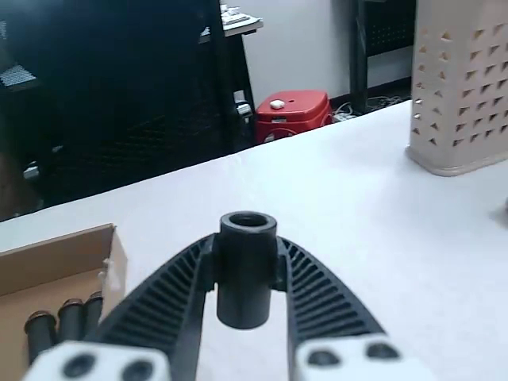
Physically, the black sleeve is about 1.6 inches in length.
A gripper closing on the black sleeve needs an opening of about 0.8 inches.
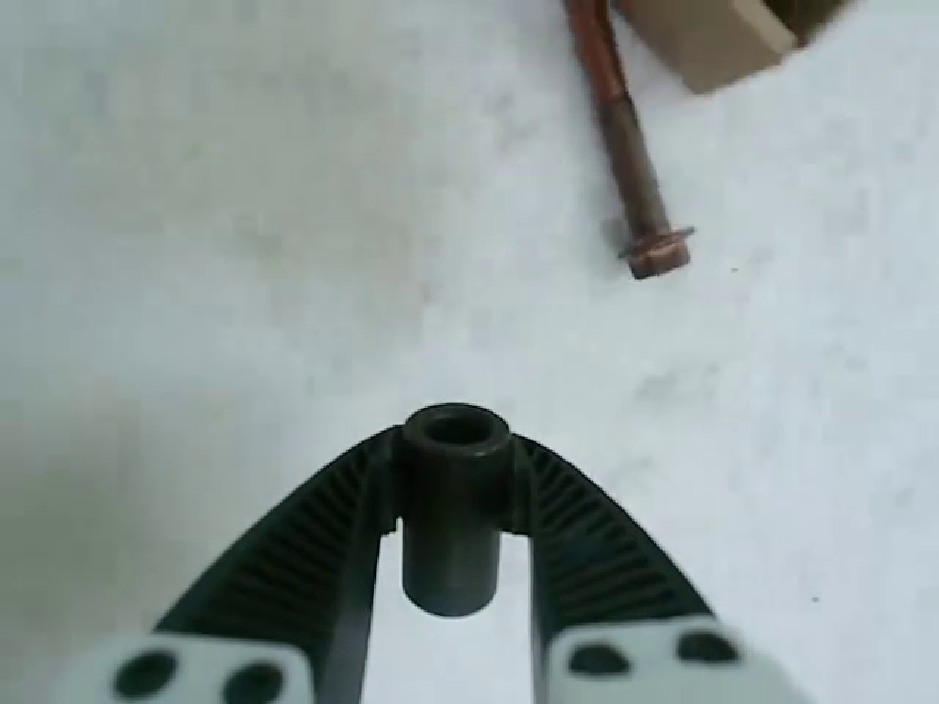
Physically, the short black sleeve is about 1.6 inches in length.
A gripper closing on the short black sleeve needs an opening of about 0.7 inches.
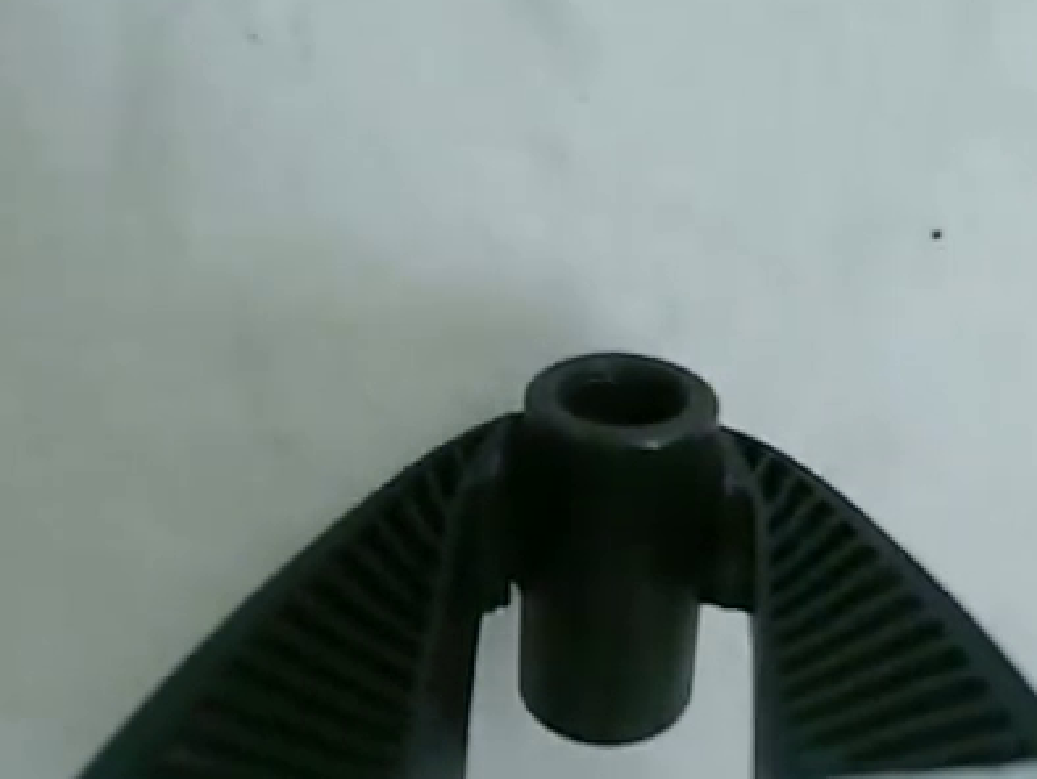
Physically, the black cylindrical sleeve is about 1.6 inches in length.
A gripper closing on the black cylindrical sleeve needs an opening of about 0.8 inches.
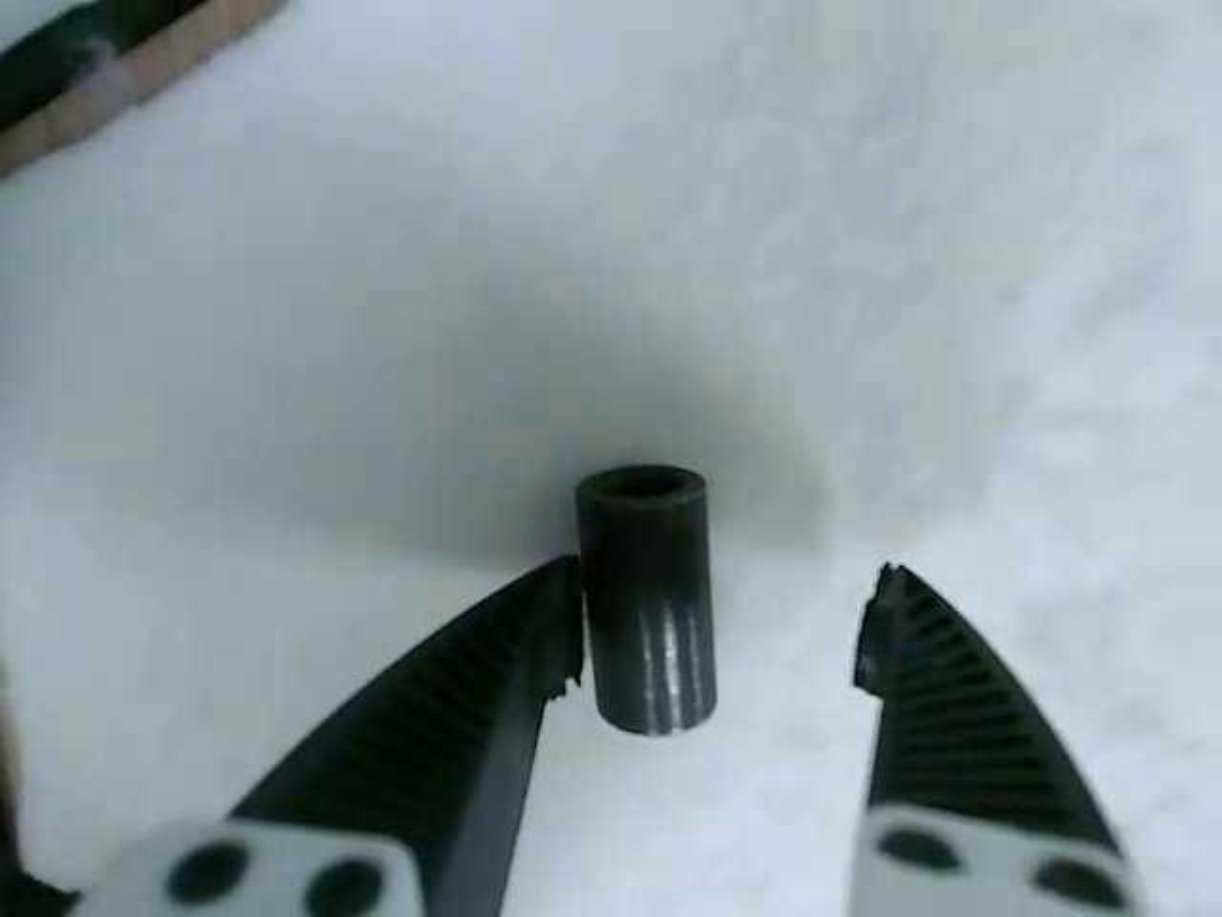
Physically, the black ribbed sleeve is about 1.6 inches in length.
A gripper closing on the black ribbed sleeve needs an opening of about 0.7 inches.
